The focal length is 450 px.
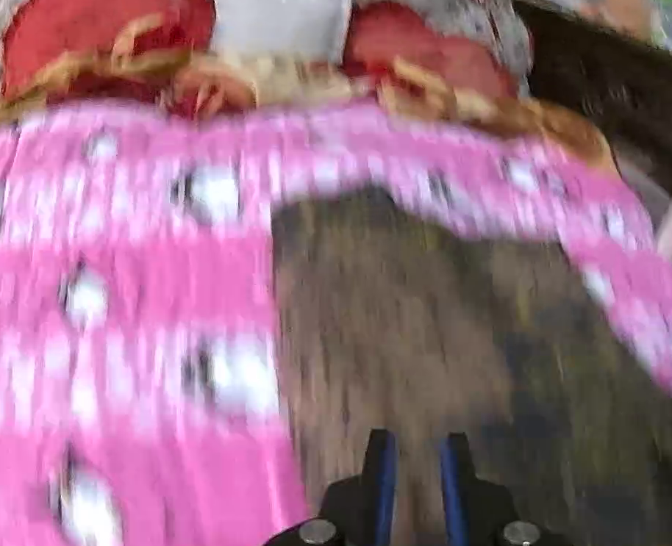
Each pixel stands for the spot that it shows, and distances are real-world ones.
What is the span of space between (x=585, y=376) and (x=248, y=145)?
0.955ft

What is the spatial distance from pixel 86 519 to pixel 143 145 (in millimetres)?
278

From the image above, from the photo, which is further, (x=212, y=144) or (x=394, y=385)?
(x=212, y=144)

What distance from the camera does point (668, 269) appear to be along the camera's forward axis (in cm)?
37.5

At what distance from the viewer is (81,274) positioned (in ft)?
0.875

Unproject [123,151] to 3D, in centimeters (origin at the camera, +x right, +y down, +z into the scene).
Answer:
(-17.2, -10.0, 32.4)

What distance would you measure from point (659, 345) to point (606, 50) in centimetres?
107.6

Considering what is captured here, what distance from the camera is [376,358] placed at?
197mm

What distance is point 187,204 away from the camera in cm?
30.3

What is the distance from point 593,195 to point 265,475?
562 millimetres

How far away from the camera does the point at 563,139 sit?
1.856 feet

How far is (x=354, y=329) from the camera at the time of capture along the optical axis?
210mm

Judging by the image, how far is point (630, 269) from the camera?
33.7 centimetres

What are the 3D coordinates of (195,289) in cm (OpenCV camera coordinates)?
(-8.7, 0.8, 27.1)

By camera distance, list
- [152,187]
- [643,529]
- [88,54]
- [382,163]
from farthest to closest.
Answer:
[88,54] > [382,163] > [152,187] > [643,529]

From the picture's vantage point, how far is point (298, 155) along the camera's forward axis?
0.340m

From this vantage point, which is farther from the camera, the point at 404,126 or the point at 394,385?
the point at 404,126
